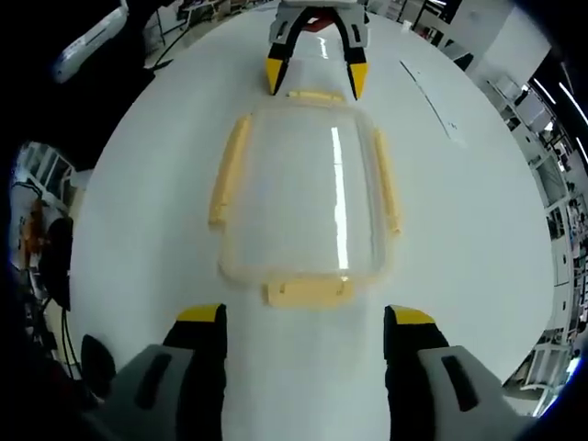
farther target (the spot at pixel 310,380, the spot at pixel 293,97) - the spot at pixel 293,97
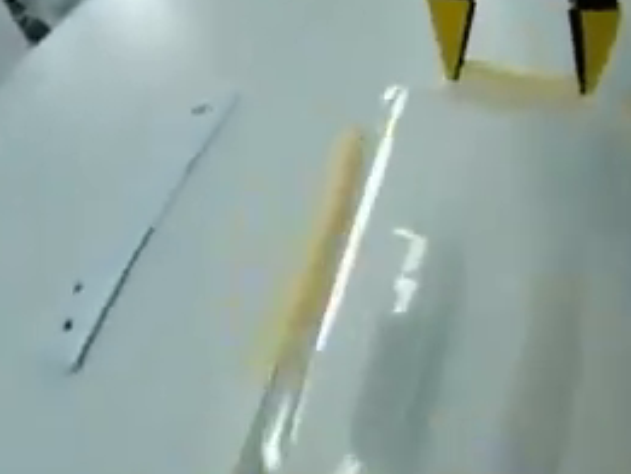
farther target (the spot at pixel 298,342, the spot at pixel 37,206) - the spot at pixel 37,206
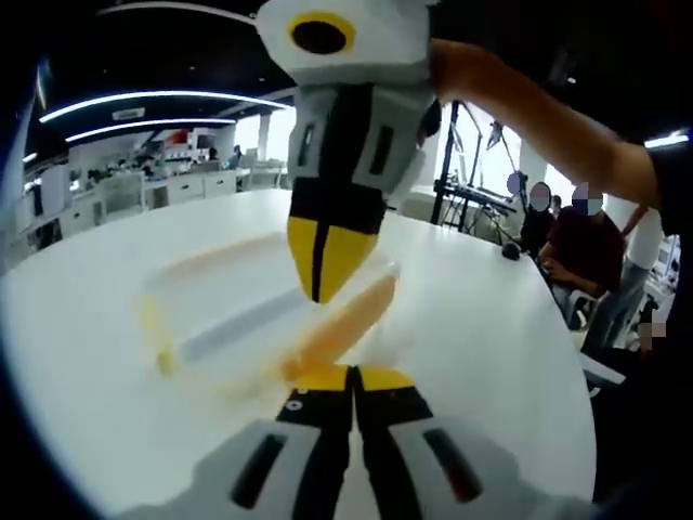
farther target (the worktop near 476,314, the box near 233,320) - the worktop
